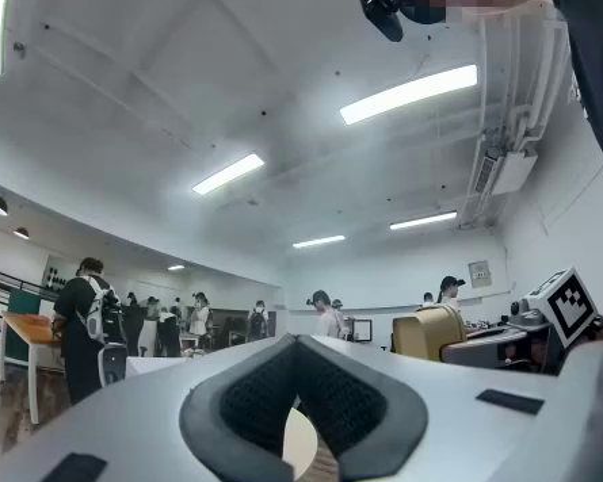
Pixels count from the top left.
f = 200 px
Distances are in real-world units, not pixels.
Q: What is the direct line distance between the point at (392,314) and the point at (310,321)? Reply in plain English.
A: As the crow flies, the point at (392,314) to the point at (310,321) is 2.29 m.
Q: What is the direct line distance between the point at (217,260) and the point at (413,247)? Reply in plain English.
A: As the crow flies, the point at (217,260) to the point at (413,247) is 4.77 m.
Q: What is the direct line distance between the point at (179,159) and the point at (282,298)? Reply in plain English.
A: As the crow flies, the point at (179,159) to the point at (282,298) is 4.78 m.
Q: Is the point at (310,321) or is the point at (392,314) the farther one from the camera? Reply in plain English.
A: Between the point at (310,321) and the point at (392,314), the more distant from the lens is the point at (310,321).
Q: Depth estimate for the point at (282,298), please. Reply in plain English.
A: Along the camera's viewing axis, the point at (282,298) is 6.28 m out.
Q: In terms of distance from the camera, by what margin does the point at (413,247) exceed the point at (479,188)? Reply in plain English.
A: Relative to the point at (479,188), the point at (413,247) is further back by 1.98 m.
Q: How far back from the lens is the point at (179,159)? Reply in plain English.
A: The distance from the camera to the point at (179,159) is 3.15 m.
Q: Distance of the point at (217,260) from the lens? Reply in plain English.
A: The point at (217,260) sits 4.39 m from the camera.
